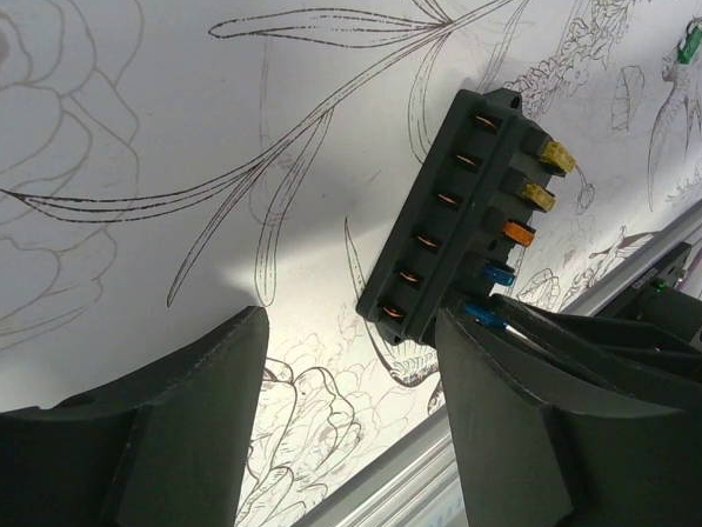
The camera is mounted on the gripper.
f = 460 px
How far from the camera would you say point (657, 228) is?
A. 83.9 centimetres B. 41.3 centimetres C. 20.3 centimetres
B
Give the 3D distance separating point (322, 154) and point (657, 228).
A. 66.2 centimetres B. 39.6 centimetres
B
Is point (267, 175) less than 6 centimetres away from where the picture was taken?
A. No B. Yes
A
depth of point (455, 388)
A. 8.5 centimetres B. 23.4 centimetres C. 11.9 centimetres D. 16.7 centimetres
C
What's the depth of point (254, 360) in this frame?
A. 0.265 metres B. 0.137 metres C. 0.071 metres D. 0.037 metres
B
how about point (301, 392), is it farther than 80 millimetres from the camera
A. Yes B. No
A
